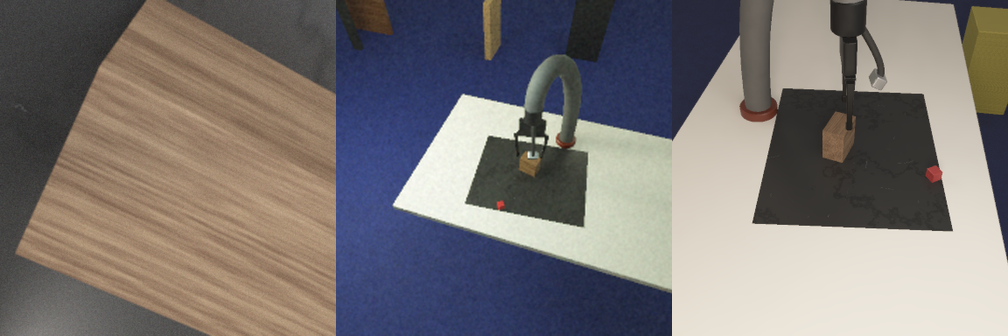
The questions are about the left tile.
How far ahead of the fingertips is the block near [221, 189], measured along the gripper's pointing direction? [millimetres] No need to be exact.
Answer:
About 27 millimeters
Quick one: lateral offset from the jaws to the block near [221, 189]? [millimetres] No need to be exact.
Answer:
Left 5 millimeters
